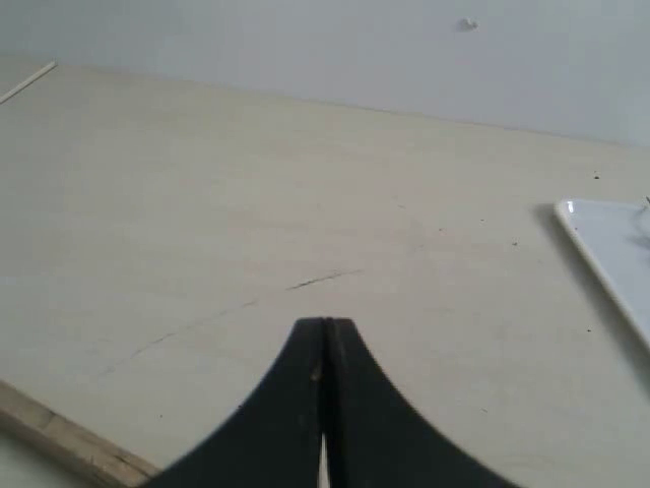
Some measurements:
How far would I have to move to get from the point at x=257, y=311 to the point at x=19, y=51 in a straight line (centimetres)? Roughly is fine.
Approx. 54 centimetres
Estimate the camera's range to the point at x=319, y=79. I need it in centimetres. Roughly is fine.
Approx. 66 centimetres
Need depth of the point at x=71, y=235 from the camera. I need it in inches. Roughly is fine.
Approx. 16 inches
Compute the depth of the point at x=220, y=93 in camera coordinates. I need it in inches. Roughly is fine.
Approx. 26 inches
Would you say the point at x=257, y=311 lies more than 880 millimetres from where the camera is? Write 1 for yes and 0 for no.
0
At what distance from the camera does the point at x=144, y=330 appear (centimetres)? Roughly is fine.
Approx. 33 centimetres
